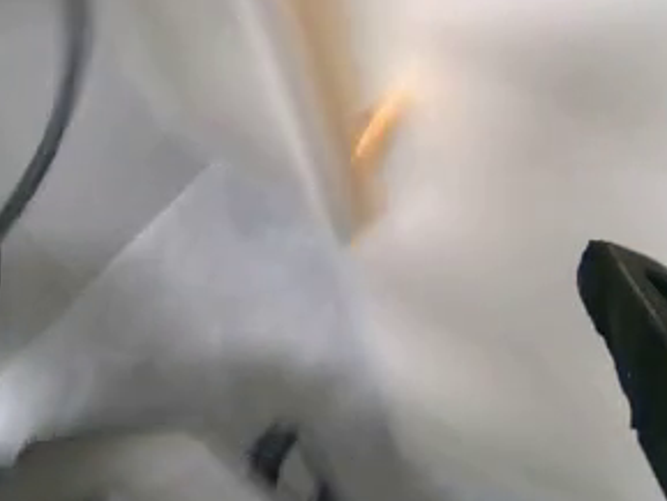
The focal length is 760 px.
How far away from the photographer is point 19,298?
873 millimetres

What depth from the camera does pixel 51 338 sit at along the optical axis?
912 mm

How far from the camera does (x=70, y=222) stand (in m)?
0.850

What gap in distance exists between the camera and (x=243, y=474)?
565 millimetres

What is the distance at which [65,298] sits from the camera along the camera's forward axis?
3.013 ft

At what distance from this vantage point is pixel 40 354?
2.973ft
